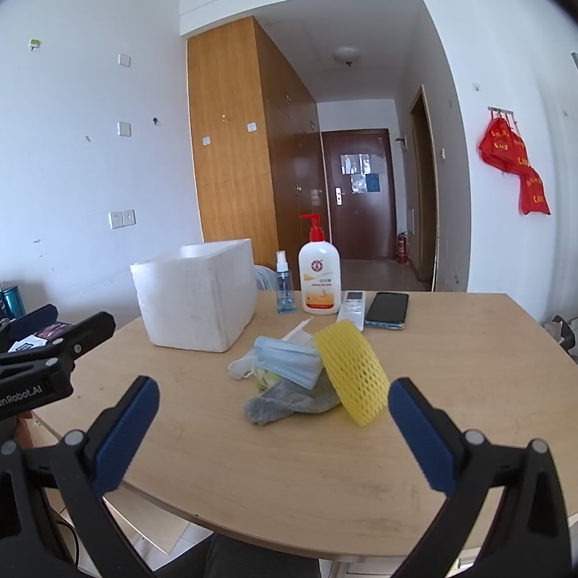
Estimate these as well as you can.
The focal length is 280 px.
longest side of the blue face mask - 0.09 m
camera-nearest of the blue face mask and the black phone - the blue face mask
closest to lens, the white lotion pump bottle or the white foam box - the white foam box
